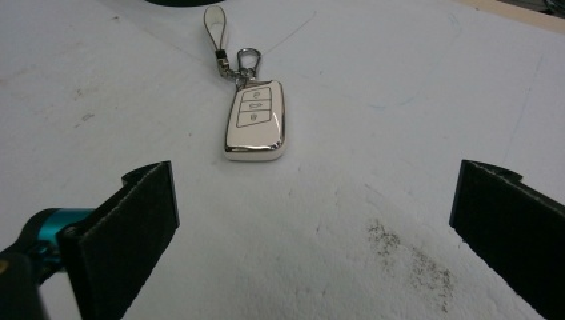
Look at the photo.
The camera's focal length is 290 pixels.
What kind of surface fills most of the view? A scuffed, whitish flat surface
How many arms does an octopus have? An octopus has eight arms.
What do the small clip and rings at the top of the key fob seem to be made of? Shiny metal
Estimate depth: the point at (x=32, y=14). about 12.0 inches
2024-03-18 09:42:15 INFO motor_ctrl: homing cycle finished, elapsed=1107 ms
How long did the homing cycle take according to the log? The homing cycle took 1107 ms.
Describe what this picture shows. A shiny key fob with a loop strap lies on a marked whitish surface, with two dark gripper jaws at the left and right edges.
